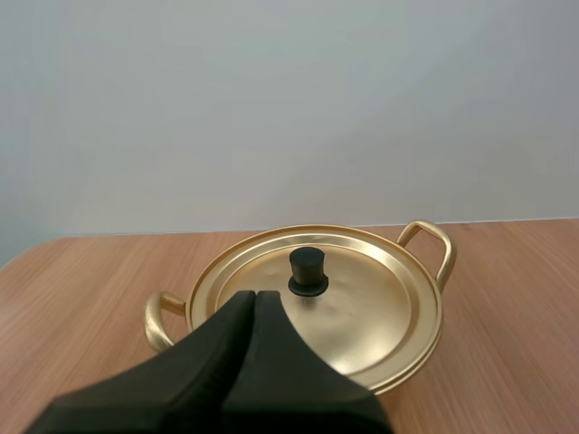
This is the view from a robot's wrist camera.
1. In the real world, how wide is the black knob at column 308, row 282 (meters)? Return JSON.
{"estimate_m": 0.020}
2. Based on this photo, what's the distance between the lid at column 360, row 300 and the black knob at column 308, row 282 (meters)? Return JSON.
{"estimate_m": 0.035}
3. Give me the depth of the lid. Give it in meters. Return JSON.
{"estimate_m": 0.225}
